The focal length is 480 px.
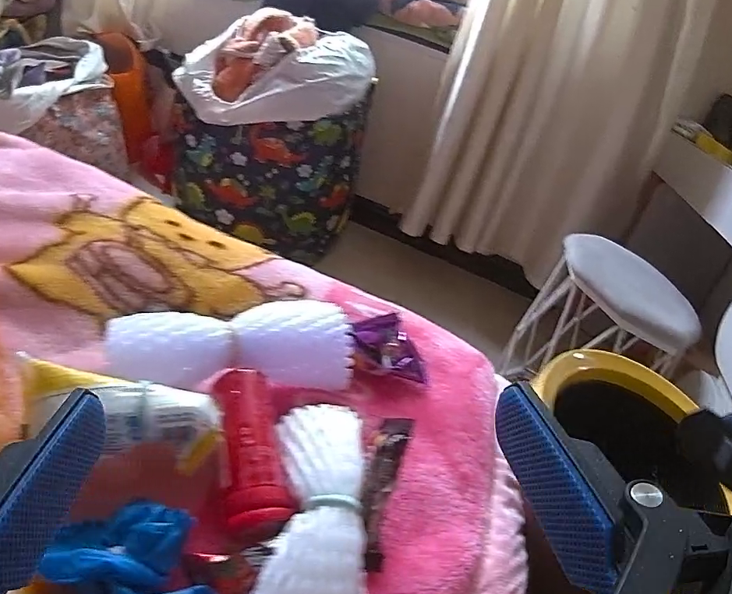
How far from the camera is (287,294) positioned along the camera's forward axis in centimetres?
36.9

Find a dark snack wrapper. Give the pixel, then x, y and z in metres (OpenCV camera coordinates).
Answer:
(389,469), at (0.013, 0.085, 0.228)

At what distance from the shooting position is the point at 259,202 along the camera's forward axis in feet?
3.860

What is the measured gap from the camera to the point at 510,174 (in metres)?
1.318

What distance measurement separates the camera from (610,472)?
81mm

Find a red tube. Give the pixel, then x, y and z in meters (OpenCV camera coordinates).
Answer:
[252,455], at (-0.053, 0.077, 0.218)

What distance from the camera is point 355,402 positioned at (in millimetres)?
307

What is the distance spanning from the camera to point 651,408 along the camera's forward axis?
0.412m

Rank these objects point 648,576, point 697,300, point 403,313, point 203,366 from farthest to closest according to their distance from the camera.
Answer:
point 697,300 > point 403,313 > point 203,366 > point 648,576

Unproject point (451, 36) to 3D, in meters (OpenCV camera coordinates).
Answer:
(0.278, -0.760, 1.265)

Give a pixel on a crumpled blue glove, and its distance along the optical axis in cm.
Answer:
(132, 562), 14.3 cm

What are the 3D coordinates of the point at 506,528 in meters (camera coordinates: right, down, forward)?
(0.093, 0.147, 0.273)

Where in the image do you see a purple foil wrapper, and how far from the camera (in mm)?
(385, 349), 334 mm

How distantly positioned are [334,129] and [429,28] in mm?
514

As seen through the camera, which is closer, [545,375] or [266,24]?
[545,375]

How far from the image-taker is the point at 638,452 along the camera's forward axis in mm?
418

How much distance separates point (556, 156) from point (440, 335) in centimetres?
109.9

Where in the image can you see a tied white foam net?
[311, 579]

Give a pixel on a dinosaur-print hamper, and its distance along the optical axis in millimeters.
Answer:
(280, 174), 1125 millimeters

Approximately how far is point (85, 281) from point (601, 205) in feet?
4.443

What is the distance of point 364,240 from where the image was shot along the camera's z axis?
1.529m

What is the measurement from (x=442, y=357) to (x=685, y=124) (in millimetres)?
1319

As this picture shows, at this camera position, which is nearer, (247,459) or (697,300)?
(247,459)
